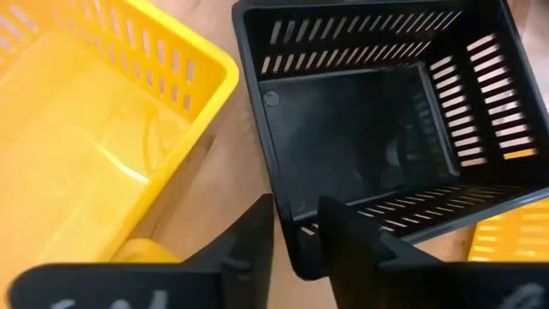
[request] The yellow basket at column 94, row 154 — depth? Measure in cm.
[reply] approximately 13.5 cm
[request] How far does the camera sit from the black basket at column 377, row 129? Measure in cm.
[reply] approximately 17.9 cm
[request] Give an estimate of the distance between the yellow basket at column 94, row 154 and the black basket at column 377, row 129. Measure in cm.
[reply] approximately 16.2 cm
[request] Depth reading at pixel column 367, row 267? Measure in cm.
[reply] approximately 6.3 cm
[request] Roughly how far is pixel column 316, row 98 from pixel column 94, row 140 in the actual scene? Measure in cm.
[reply] approximately 12.4 cm
[request] please estimate depth for pixel column 170, row 75
Measure in cm.
[reply] approximately 12.4 cm
